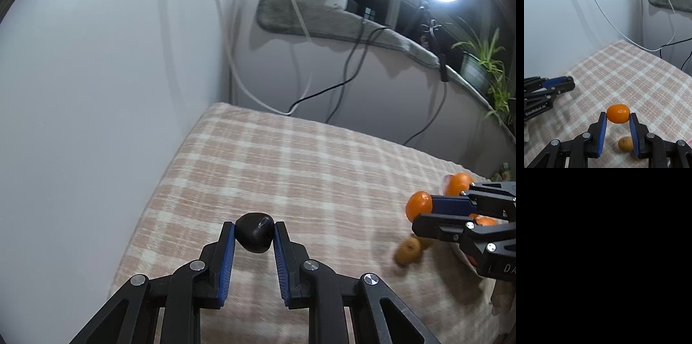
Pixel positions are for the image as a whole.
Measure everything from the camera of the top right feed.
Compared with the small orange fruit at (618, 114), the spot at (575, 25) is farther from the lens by 13 cm.
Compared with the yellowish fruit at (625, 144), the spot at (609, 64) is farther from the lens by 14 cm.
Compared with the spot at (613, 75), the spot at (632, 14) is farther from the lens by 9 cm.
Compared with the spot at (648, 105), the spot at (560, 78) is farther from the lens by 3 cm.
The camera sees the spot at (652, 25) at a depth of 35 cm.
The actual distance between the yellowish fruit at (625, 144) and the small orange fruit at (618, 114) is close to 5 cm.
